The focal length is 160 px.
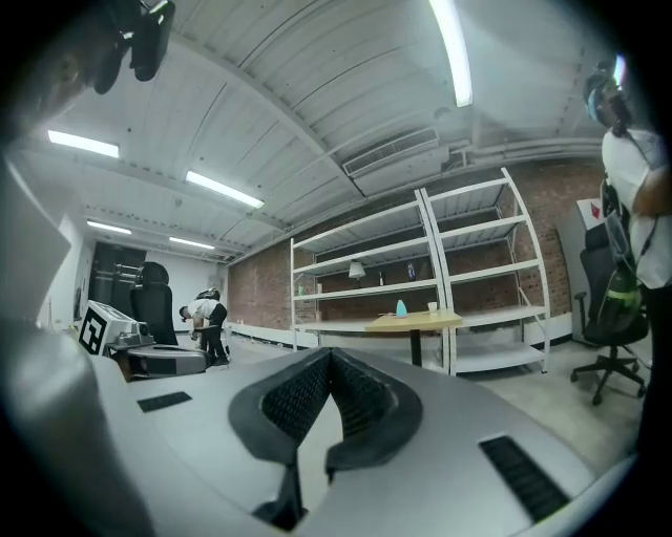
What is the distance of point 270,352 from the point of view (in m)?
2.893

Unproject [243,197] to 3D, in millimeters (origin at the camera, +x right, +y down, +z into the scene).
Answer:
(-1316, -1050, 2024)

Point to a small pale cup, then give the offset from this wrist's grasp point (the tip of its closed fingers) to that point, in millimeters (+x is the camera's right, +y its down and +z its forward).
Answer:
(431, 308), offset (749, 247, 970)

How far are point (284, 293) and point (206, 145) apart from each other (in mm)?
2999

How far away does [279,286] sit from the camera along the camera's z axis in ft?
11.633

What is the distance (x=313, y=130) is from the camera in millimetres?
1539

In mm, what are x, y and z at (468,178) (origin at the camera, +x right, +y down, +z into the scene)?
(1924, -1289, 1662)

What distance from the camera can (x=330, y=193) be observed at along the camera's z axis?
2.748 meters

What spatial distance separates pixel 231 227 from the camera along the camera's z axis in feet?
11.401

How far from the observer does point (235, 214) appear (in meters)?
2.699

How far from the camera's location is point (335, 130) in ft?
5.113

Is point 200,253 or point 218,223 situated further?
point 200,253

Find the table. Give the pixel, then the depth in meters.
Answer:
[414,322], 0.904 meters

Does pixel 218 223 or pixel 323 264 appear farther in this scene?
pixel 218 223

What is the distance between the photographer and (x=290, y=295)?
10.837 feet

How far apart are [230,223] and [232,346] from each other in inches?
119.06

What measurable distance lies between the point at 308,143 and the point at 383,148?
911 mm

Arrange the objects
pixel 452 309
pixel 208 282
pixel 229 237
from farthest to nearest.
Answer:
1. pixel 208 282
2. pixel 229 237
3. pixel 452 309

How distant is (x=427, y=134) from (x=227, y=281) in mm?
7021
